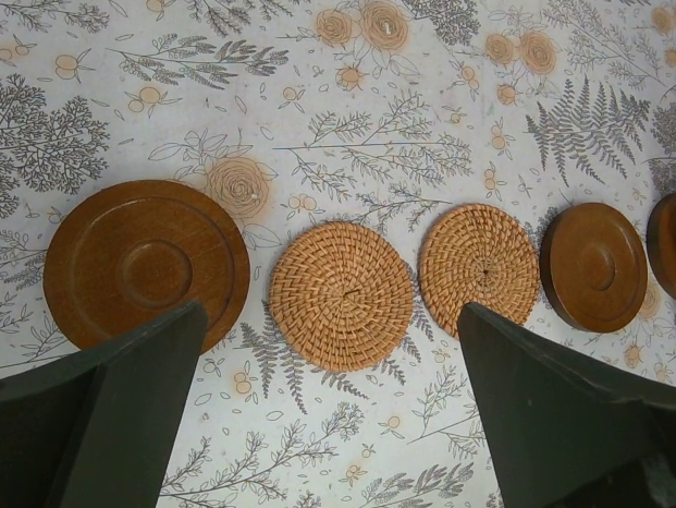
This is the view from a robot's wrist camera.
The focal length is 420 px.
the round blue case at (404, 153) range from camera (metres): No round blue case in this image
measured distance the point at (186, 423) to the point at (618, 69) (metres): 0.474
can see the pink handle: No
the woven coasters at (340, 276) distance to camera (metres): 0.282
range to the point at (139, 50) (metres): 0.263
